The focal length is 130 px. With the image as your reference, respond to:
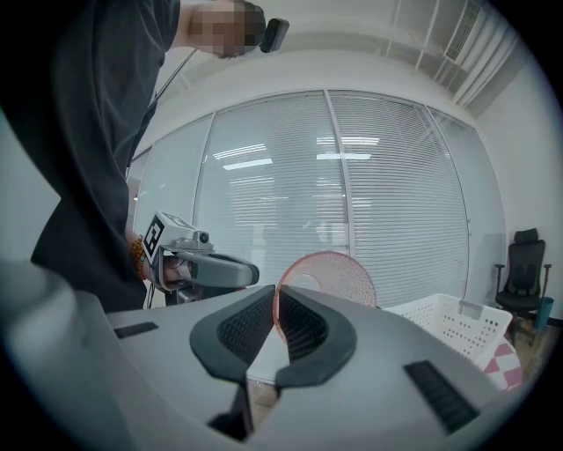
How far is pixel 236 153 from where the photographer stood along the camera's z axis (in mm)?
934

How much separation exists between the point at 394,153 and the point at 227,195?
1223mm

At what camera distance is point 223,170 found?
0.936m

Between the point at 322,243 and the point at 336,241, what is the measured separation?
0.082m

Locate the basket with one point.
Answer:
(448,326)

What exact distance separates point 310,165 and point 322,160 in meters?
0.087

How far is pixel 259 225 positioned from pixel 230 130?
34.43 inches

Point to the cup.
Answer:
(327, 274)

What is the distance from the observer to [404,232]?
2.081ft

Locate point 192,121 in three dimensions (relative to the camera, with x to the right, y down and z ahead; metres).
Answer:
(-0.983, -1.117, 1.098)

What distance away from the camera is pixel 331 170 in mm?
775

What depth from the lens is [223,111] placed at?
1036 mm

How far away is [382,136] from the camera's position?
71.9 centimetres

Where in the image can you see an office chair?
(526,264)

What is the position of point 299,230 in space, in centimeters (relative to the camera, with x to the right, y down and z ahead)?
(11.2, 5.2, 77.7)

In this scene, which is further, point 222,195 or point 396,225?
point 222,195

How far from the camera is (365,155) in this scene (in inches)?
28.85

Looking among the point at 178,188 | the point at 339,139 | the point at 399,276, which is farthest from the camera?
the point at 178,188

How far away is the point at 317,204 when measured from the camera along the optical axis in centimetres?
77.2

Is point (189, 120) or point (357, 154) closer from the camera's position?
point (357, 154)
